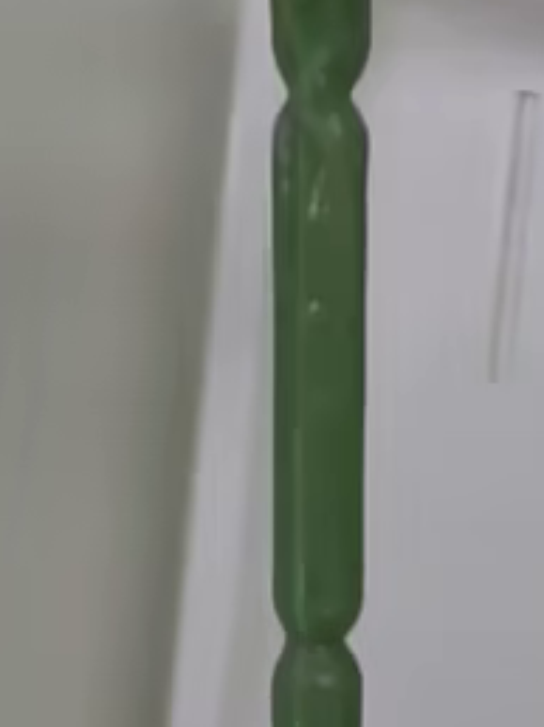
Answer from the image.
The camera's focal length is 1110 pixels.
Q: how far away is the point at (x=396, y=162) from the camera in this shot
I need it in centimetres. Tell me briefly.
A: I'd estimate 30.3 centimetres.
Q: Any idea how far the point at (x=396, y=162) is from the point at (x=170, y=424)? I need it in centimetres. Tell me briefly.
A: That's roughly 9.1 centimetres.
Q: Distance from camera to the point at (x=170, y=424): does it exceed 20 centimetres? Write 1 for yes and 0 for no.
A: 1
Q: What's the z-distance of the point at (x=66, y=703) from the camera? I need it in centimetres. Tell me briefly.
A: Estimated at 29.9 centimetres.
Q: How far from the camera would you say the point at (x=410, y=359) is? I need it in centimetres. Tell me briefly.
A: The point at (x=410, y=359) sits about 29.3 centimetres away.
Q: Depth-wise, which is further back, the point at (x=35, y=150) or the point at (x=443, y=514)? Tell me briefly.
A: It would be the point at (x=35, y=150).
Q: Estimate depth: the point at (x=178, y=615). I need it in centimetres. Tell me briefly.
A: It's about 29.7 centimetres away.
